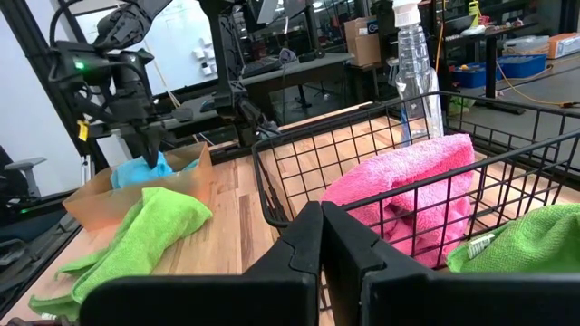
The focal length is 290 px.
Input: how much further is the surface at column 355, row 100 than the surface at column 142, row 73 from the cam
1: 3.55 m
2: 2.23 m
Output: 2: 2.23 m
Input: how much further is the surface at column 55, row 168 than the surface at column 58, row 110 from the cam
1: 3.20 m
2: 2.11 m
3: 4.87 m
4: 7.40 m
Output: 2: 2.11 m
Input: how much further is the surface at column 565, row 58 than the surface at column 398, row 174 from the cam
1: 5.33 m
2: 2.58 m
3: 7.66 m
4: 3.71 m
Output: 4: 3.71 m
Input: Along the viewing direction, how far away is the surface at column 69, row 155?
1: 4.18 m
2: 2.83 m
Output: 2: 2.83 m
